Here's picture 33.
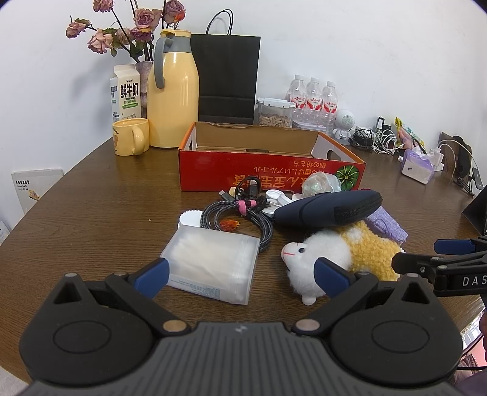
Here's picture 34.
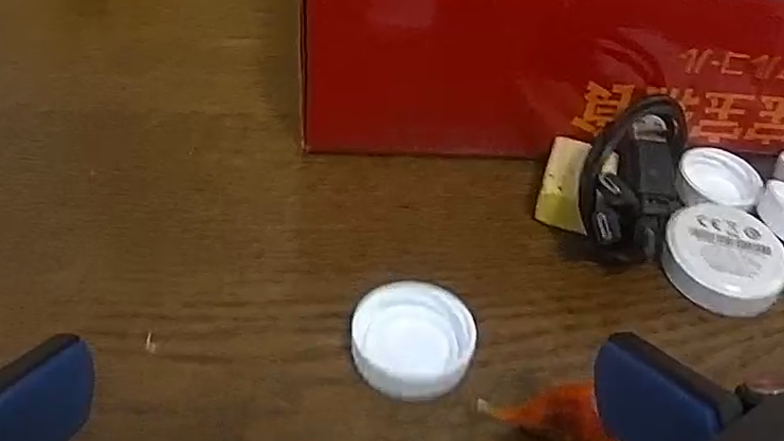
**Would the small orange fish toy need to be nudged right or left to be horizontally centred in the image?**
left

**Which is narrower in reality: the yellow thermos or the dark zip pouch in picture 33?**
dark zip pouch

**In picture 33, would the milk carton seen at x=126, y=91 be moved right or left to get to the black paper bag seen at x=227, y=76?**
right

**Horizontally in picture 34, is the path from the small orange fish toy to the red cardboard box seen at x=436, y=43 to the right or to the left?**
left

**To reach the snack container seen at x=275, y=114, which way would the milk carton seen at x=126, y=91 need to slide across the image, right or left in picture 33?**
right

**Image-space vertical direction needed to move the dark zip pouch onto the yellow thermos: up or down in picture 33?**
up

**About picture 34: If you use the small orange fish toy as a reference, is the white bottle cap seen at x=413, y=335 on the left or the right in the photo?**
left

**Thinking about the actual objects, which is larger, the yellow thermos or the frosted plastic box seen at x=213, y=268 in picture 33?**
yellow thermos

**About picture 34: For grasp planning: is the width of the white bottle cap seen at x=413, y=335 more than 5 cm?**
no

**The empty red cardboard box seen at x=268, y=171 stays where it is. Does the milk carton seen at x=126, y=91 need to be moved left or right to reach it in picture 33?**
right

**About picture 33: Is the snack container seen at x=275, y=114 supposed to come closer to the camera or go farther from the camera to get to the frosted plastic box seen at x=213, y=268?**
closer

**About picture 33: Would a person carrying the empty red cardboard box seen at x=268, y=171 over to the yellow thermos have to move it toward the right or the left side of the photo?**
left

